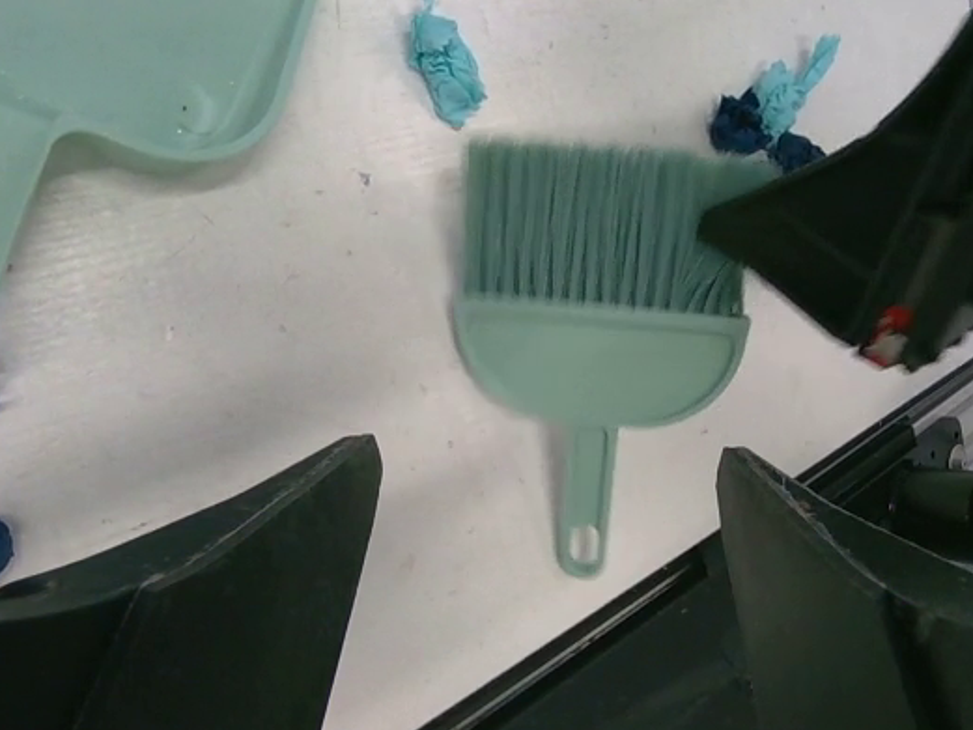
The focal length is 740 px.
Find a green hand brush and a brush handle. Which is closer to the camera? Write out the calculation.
Green hand brush: at (600, 320), depth ~ 29.7 cm
Brush handle: at (583, 514), depth ~ 34.6 cm
Depths: 29.7 < 34.6
Closer: green hand brush
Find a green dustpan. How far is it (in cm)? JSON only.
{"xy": [139, 34], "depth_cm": 24.3}
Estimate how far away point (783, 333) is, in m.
0.450
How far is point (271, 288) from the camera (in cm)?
26.9
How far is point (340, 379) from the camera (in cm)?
28.4
